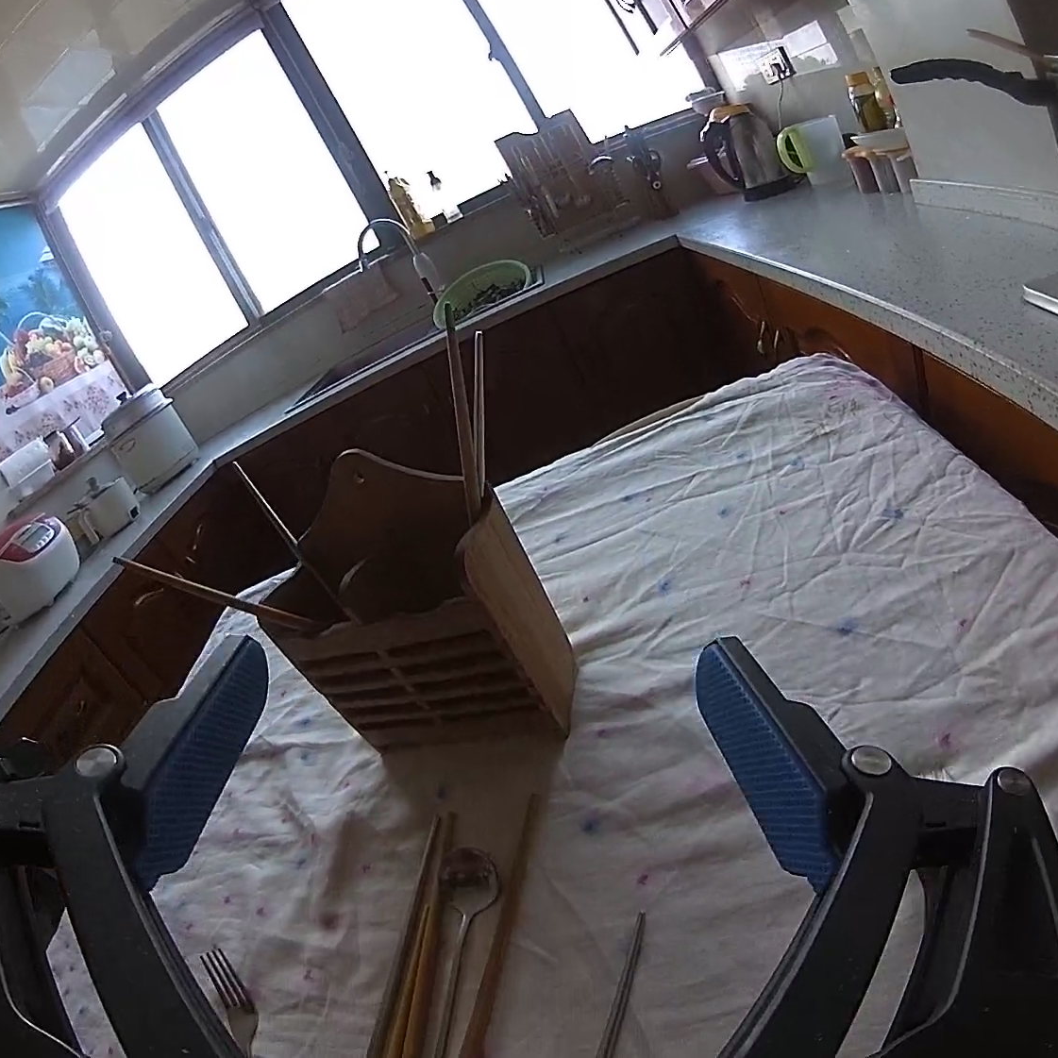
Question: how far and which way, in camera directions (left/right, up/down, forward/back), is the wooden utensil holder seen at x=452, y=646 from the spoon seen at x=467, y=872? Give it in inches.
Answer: left: 0.3, up: 4.2, forward: 2.1

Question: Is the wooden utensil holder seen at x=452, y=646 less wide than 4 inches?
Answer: No

